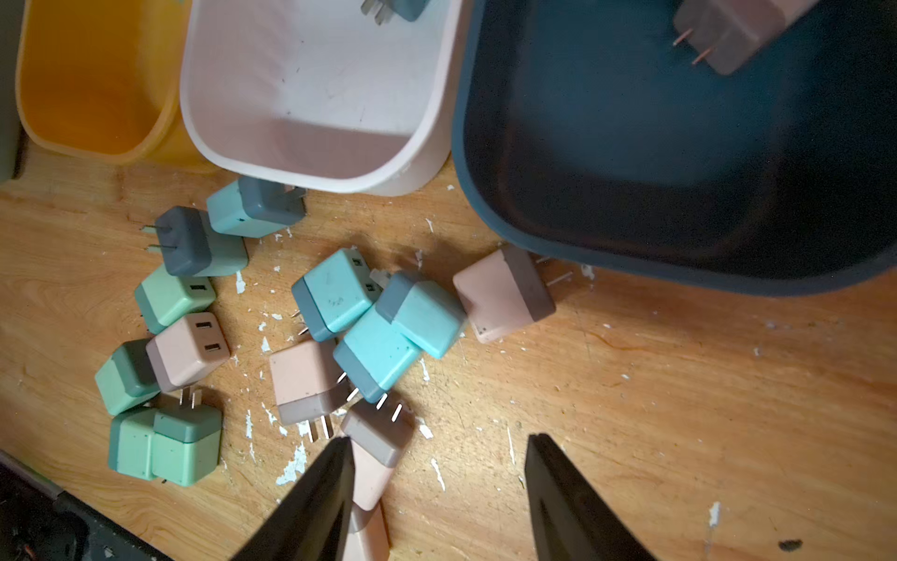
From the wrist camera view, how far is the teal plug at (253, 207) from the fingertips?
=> Something like 18.1cm.
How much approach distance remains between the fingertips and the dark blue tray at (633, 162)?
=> Something like 12.1cm.
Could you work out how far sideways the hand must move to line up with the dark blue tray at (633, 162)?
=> Approximately 10.7cm to the right.
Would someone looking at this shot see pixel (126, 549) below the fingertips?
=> Yes.
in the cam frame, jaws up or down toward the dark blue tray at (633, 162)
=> Up, in its own frame.
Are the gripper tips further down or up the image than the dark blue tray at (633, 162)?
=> The gripper tips are further down in the image.
